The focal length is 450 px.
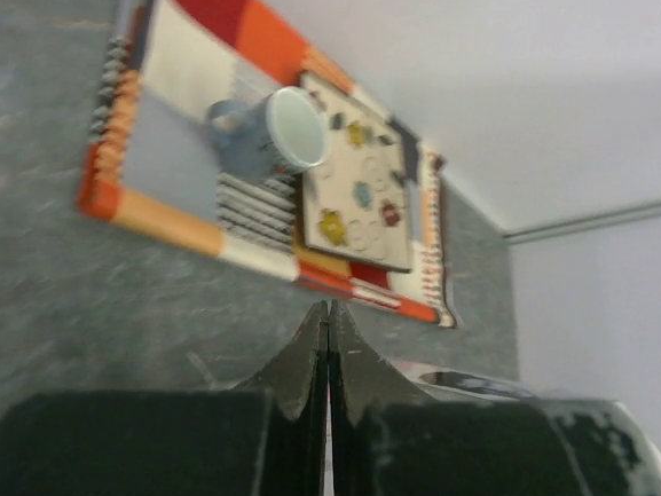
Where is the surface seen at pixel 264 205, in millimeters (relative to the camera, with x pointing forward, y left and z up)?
(446, 66, 42)

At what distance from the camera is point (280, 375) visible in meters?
0.087

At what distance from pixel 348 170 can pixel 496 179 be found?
410 mm

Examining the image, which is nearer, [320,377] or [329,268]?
[320,377]

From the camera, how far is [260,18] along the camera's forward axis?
0.486 meters

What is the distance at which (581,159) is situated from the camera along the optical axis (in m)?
0.768

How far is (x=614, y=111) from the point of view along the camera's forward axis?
654 mm

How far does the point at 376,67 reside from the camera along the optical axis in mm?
607

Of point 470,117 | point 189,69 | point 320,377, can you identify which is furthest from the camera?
point 470,117

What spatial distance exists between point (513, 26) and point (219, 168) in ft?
1.300

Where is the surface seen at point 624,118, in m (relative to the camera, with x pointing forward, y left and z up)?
(0.668, -0.444, 0.195)

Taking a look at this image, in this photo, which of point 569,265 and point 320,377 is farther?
point 569,265

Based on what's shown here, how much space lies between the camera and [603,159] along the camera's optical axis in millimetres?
764

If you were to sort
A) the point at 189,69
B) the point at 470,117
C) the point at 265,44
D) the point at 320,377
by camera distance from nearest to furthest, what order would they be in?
the point at 320,377 < the point at 189,69 < the point at 265,44 < the point at 470,117

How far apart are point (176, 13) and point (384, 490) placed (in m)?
0.463

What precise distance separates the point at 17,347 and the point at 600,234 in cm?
100.2

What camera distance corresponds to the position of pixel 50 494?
0.099 ft

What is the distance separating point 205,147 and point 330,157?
6.67 inches

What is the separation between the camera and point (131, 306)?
329 mm

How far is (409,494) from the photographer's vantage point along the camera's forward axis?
30 millimetres

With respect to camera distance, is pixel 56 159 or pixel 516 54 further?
pixel 516 54

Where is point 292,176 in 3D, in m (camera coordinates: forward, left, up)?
(0.485, 0.041, 0.076)

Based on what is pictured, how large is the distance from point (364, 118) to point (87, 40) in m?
0.347
